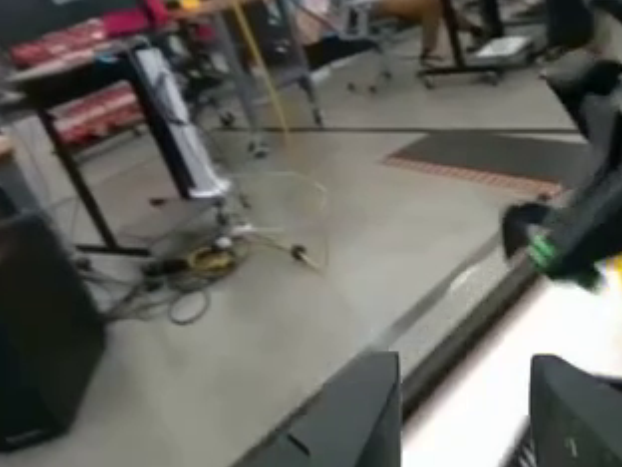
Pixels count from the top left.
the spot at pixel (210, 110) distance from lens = 507.5 cm
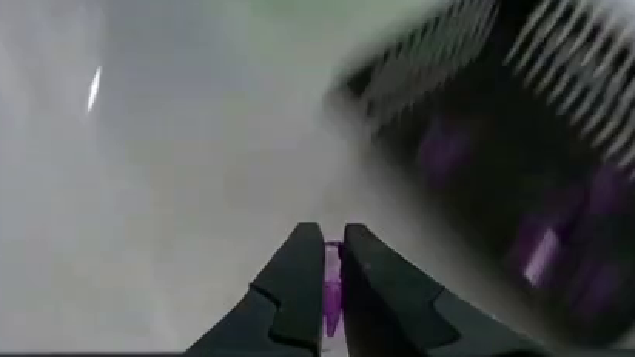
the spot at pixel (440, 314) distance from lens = 6.9 cm
